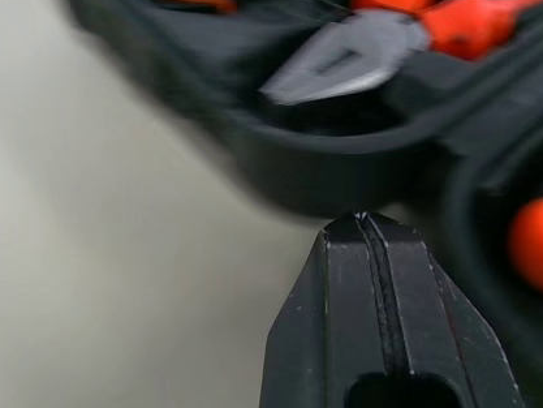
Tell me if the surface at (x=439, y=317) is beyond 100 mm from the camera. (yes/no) no
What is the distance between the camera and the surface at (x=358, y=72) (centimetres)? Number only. 11.8
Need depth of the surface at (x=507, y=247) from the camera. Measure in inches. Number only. 3.9
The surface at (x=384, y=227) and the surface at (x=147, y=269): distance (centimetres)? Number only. 5.0
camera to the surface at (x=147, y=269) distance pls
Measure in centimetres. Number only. 10.8
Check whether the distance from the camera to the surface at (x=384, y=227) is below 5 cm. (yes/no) no
